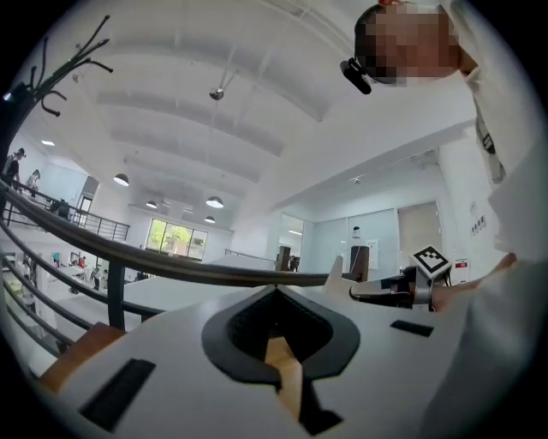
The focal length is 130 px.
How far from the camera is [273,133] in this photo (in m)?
2.666

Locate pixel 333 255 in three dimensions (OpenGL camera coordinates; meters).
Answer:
(1.629, -0.929, -3.323)

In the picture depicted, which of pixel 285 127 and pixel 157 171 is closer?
pixel 285 127

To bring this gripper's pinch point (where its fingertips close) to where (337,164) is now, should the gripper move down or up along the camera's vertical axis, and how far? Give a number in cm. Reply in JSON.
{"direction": "up", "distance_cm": 79.8}

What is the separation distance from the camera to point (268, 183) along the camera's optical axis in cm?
338.4

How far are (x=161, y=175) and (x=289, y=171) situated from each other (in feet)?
16.129

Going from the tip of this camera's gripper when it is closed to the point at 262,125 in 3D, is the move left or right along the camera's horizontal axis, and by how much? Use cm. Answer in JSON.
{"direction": "left", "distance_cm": 27.9}

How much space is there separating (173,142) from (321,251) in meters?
5.450

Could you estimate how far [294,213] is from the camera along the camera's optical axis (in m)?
3.779

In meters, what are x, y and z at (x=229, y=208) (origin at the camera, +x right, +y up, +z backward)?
(-2.175, 0.609, -5.948)

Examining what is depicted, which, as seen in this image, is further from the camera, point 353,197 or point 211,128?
point 353,197

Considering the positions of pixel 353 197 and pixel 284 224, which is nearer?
pixel 353 197

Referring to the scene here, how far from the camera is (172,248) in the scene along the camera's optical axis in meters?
5.099

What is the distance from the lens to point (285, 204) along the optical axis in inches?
104.82

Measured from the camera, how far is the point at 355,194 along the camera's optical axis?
10.043 feet

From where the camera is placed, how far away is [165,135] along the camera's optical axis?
2534mm

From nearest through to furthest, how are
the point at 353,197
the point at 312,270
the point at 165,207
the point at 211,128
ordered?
the point at 211,128 < the point at 353,197 < the point at 312,270 < the point at 165,207

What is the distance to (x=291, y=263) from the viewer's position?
465.3cm

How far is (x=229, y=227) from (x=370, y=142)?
5935mm

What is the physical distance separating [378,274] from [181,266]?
336.8 centimetres

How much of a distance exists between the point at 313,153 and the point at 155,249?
7360 millimetres

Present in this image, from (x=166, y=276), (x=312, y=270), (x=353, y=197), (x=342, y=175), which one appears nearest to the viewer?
(x=166, y=276)

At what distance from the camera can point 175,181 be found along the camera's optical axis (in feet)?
14.233

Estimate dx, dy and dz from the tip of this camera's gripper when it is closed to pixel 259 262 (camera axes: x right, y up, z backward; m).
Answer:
(-0.272, -0.649, -2.011)

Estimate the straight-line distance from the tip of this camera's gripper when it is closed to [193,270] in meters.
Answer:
0.483

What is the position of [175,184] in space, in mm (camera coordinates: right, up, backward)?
(-4175, 1559, -4580)

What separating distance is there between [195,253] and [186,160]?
4154 millimetres
